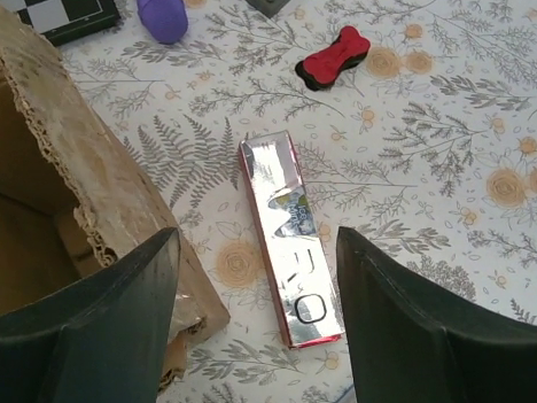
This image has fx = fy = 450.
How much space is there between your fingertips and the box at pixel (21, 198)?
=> 281 mm
